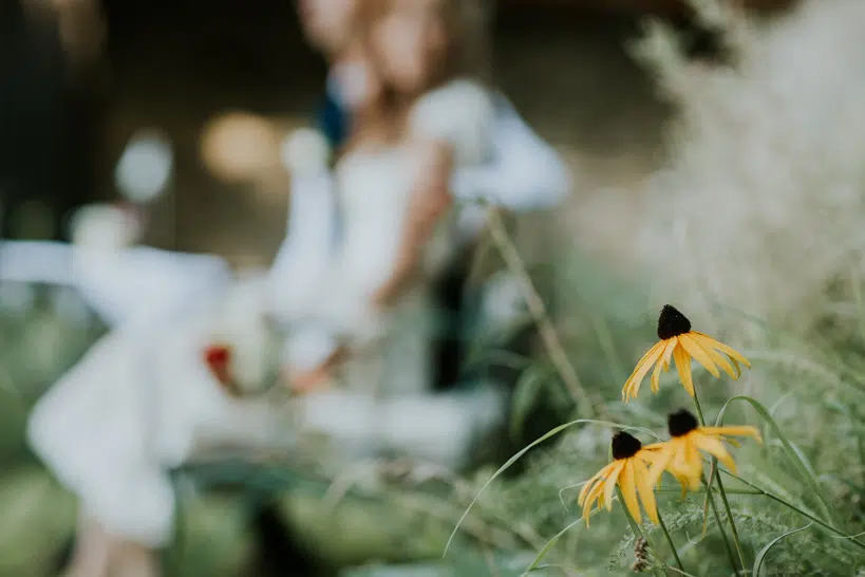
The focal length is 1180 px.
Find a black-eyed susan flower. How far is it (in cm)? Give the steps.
Location: (682, 354)
Endpoints: (637, 363), (737, 351)
Size in pixels = √((737 − 637)² + (363 − 351)²) = 101 px
Actual size ≈ 6.0 cm
Distance from the camera = focal length × actual size / size in pixels = 1180 × 6.0 / 101 = 70.1 cm
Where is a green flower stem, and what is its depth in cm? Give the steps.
Location: (719, 490)
Endpoints: (694, 387), (743, 569)
Size in pixels = √((743 − 694)² + (569 − 387)²) = 188 px
Actual size ≈ 11.0 cm
Distance from the camera = focal length × actual size / size in pixels = 1180 × 11.0 / 188 = 69.0 cm
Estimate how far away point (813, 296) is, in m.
0.970
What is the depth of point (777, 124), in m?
1.060
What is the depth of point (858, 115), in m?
1.016
